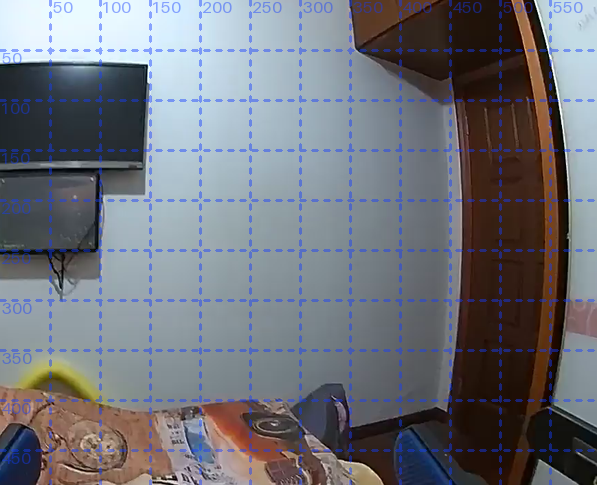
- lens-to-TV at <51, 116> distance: 1.33m
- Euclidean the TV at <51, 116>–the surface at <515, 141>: 2.13m
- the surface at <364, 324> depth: 2.06m
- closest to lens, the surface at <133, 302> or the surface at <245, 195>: the surface at <133, 302>
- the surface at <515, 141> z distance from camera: 1.97m
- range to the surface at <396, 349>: 2.18m
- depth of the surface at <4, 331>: 1.27m
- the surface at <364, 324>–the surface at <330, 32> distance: 1.51m
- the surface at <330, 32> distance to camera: 2.03m
